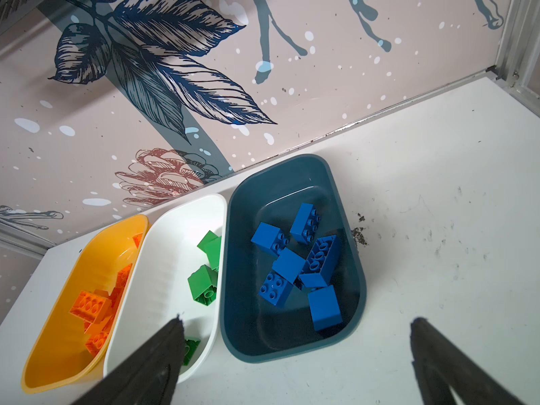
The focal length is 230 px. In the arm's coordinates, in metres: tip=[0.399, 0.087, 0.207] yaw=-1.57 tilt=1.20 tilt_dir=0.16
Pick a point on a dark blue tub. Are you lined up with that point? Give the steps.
Dark blue tub: at (290, 182)
Going straight down, the gripper lands at: (367, 372)
Error right in the picture ≈ -0.072 m
Error up in the picture ≈ 0.242 m
Picture right, in the arm's axes = (cos(yaw), sin(yaw)) = (cos(-1.57), sin(-1.57)) = (0.001, -1.000)
Picture up, in the arm's axes = (-sin(yaw), cos(yaw)) = (1.000, 0.001)
Move = error right * picture right + error up * picture up = -0.072 * (0.001, -1.000) + 0.242 * (1.000, 0.001) = (0.242, 0.072) m
Goal = tip + move = (0.399, 0.087) + (0.242, 0.072) = (0.641, 0.159) m
Distance to move = sqrt(0.242^2 + 0.072^2) = 0.252 m
Lined up (within 0.02 m)? 0.252 >= 0.02, so no
